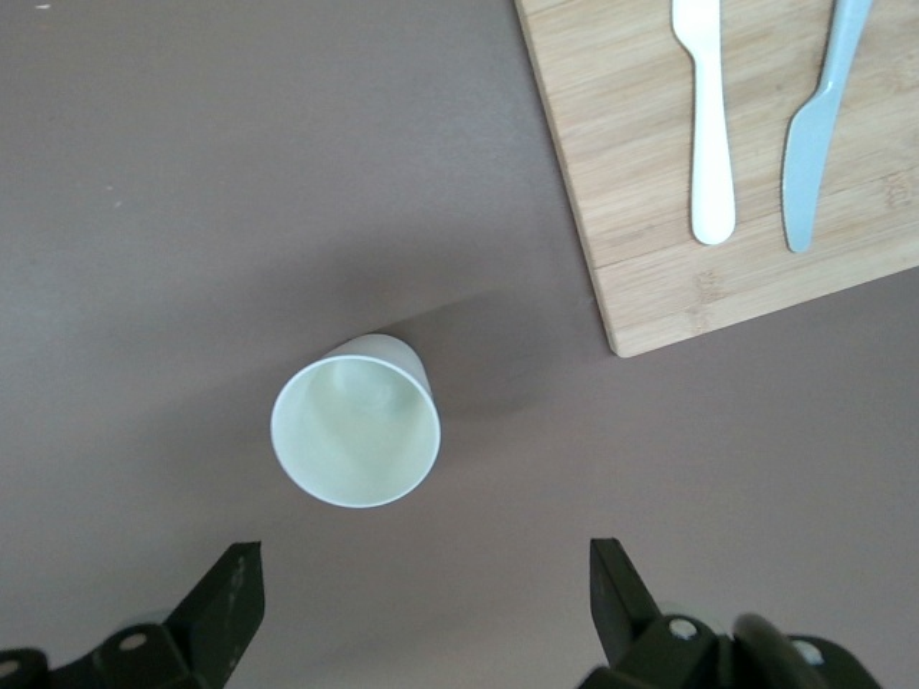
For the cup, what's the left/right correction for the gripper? 1.9 inches to the left
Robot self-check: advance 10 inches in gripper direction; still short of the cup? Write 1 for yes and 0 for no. 0
